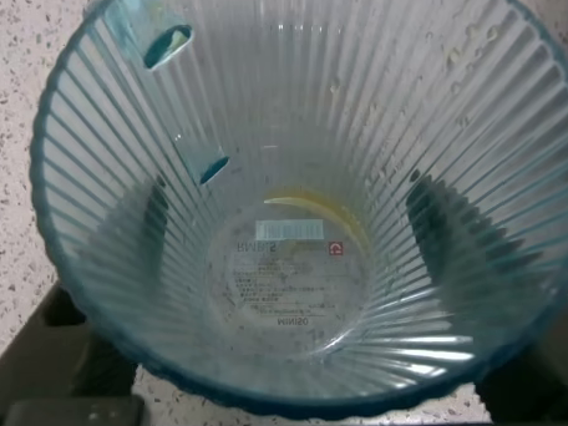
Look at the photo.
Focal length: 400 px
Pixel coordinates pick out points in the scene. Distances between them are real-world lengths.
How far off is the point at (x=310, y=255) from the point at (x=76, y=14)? 17.3 cm
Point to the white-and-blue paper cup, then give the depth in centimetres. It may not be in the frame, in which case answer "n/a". n/a
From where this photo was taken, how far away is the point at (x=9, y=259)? About 18.0 cm from the camera.
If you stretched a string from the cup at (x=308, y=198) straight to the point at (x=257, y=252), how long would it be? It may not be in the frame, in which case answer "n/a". It comes to 2.8 cm.
